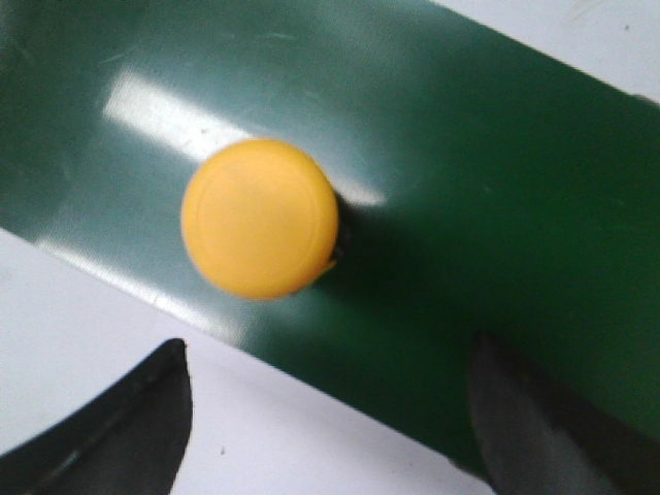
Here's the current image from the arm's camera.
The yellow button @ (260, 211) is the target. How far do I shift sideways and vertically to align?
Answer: I'd say 0.017 m to the left and 0.037 m up.
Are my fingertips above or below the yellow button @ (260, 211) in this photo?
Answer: In the photo, the fingertips are below the yellow button @ (260, 211).
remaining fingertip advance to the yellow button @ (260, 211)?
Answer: Around 0.006 m to go.
